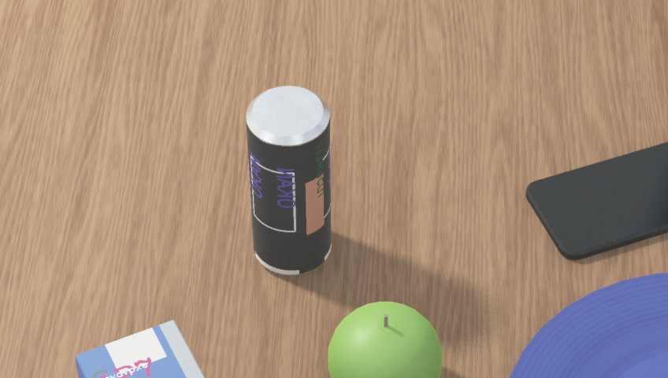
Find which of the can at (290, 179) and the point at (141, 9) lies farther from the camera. The point at (141, 9)
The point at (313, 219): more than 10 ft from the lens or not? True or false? False
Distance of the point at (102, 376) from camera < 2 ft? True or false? False
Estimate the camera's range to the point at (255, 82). 4.5 ft
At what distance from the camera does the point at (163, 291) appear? 4.1 ft
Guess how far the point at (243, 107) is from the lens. 4.5 ft
